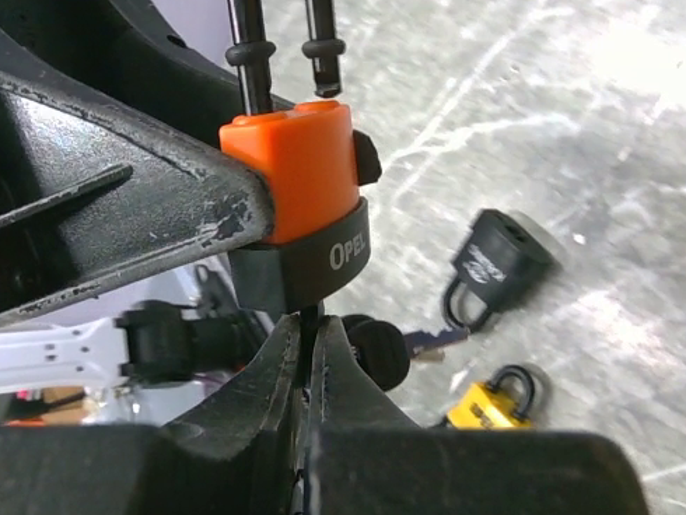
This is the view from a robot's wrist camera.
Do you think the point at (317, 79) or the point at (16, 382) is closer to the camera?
point at (317, 79)

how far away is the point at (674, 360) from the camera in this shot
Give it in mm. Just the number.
306

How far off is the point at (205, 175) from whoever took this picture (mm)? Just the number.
111

